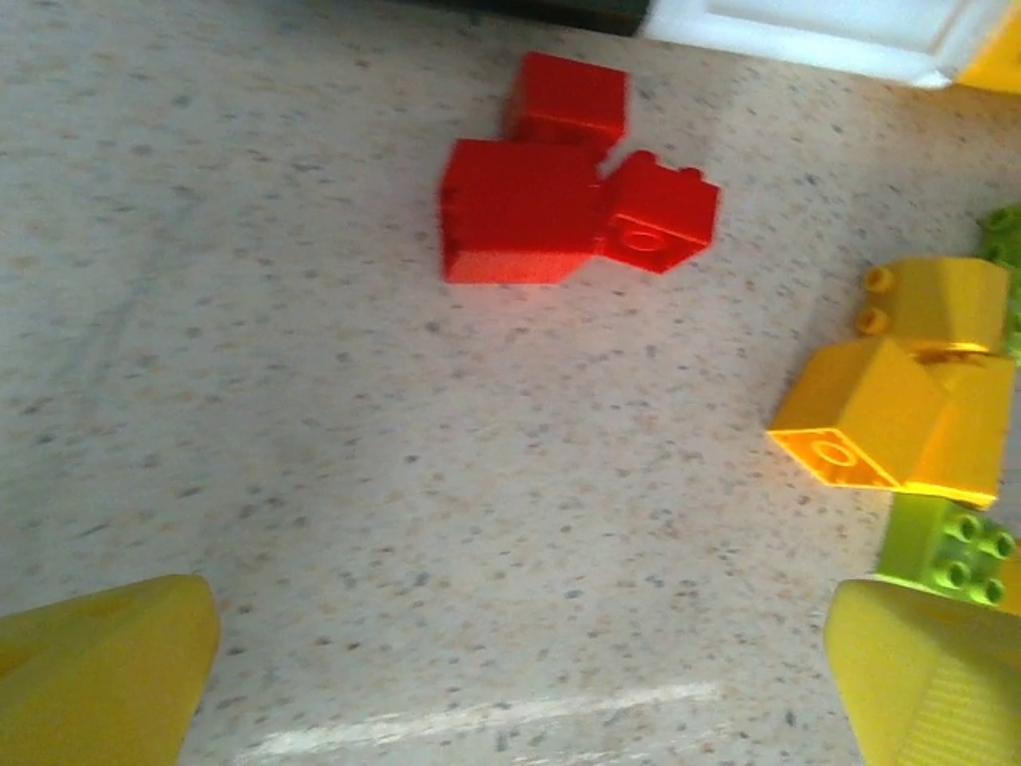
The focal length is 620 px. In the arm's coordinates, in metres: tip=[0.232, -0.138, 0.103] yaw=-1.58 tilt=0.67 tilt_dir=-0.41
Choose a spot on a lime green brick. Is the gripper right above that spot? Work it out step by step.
Lime green brick: pixel (950, 551)
Going straight down, the gripper lands at: (425, 538)
Offset right in the picture: about 0.174 m
Offset up in the picture: about -0.006 m
Picture right, in the arm's axes = (cos(yaw), sin(yaw)) = (cos(-1.58), sin(-1.58)) = (-0.009, -1.000)
Picture up, in the arm's axes = (-sin(yaw), cos(yaw)) = (1.000, -0.009)
Move = offset right * picture right + offset up * picture up = 0.174 * (-0.009, -1.000) + (-0.006) * (1.000, -0.009) = (-0.008, -0.174) m
Goal = tip + move = (0.232, -0.138) + (-0.008, -0.174) = (0.224, -0.312) m
Distance to move = sqrt((-0.008)^2 + (-0.174)^2) = 0.174 m
Lined up (within 0.02 m)? 0.174 >= 0.02, so no
